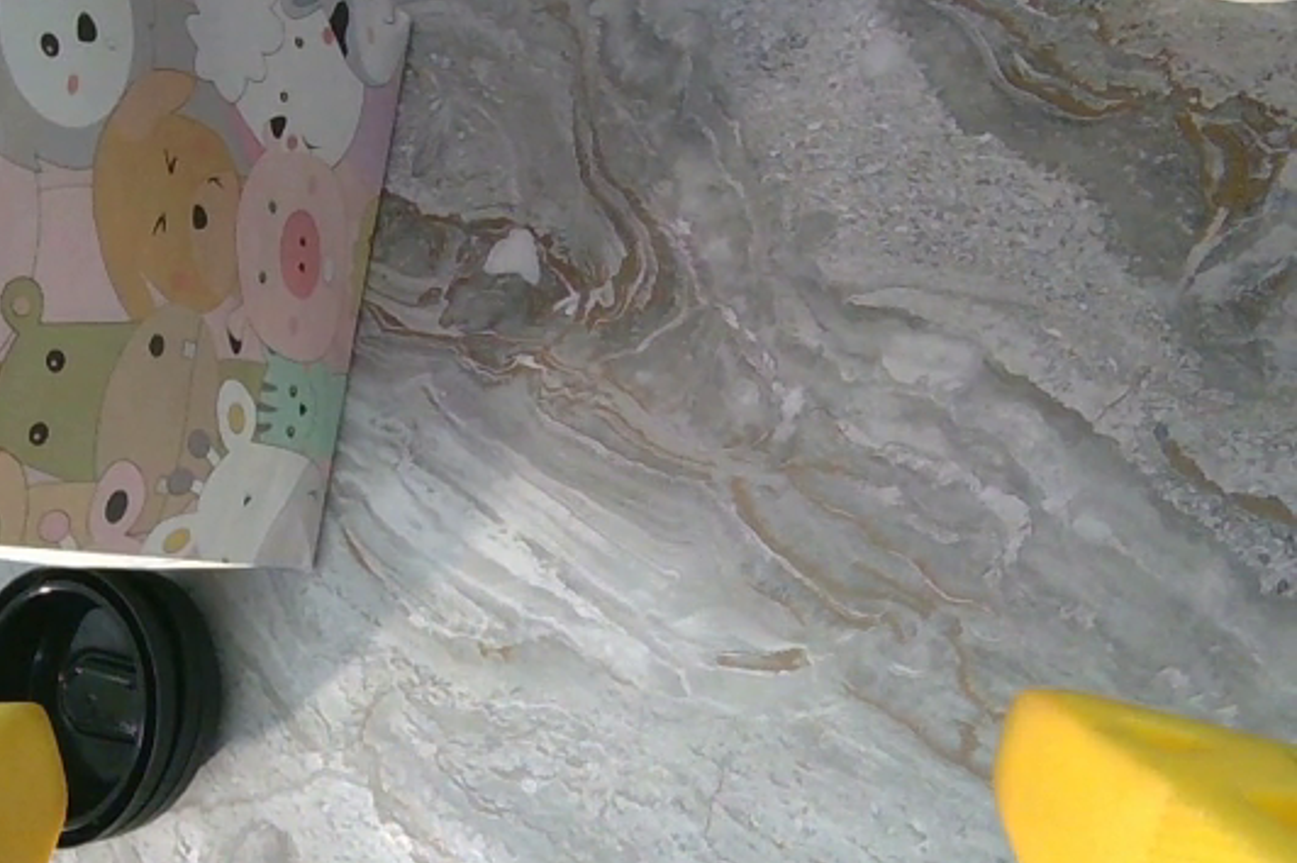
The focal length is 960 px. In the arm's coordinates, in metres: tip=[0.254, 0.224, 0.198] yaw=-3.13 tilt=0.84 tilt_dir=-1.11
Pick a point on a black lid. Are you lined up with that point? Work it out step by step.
Black lid: at (108, 649)
Where the gripper would land, going straight down: (834, 694)
Offset right in the image ≈ -0.236 m
Offset up in the image ≈ 0.019 m
Image right, in the arm's axes = (cos(yaw), sin(yaw)) = (cos(-3.13), sin(-3.13)) = (-1.000, -0.012)
Image up, in the arm's axes = (-sin(yaw), cos(yaw)) = (0.012, -1.000)
Move = offset right × image right + offset up × image up = -0.236 × (-1.000, -0.012) + 0.019 × (0.012, -1.000) = (0.236, -0.016) m
Target = tip + move = (0.254, 0.224) + (0.236, -0.016) = (0.490, 0.208) m
Distance to move = √(0.236² + (-0.016)²) = 0.237 m
Lined up (within 0.02 m)? 0.237 ≥ 0.02, so no
